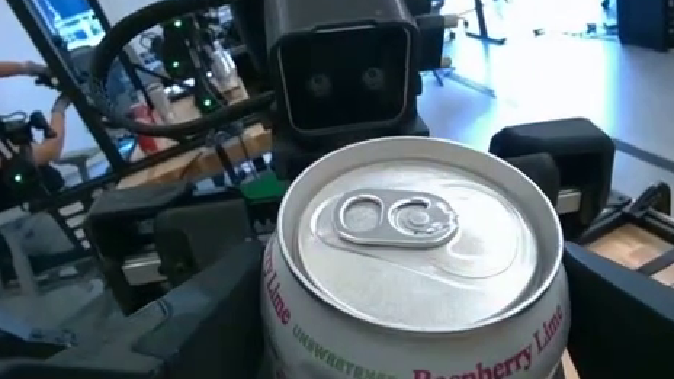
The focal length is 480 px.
the lid at [420, 243] width (real) - 5 cm.
distance camera to the lid at [420, 243] - 9 cm.
